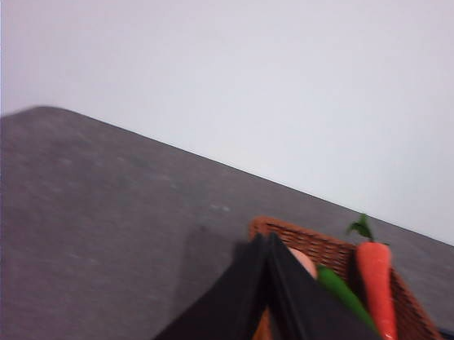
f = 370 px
Query: If the hand sits mid-frame, which side of it, left or right, has more room to spare because of the wicker basket at pixel (332,252)?
Result: left
Query: Of the two sideways gaps around the wicker basket at pixel (332,252), is the gap to the left border the smaller one?
Result: no
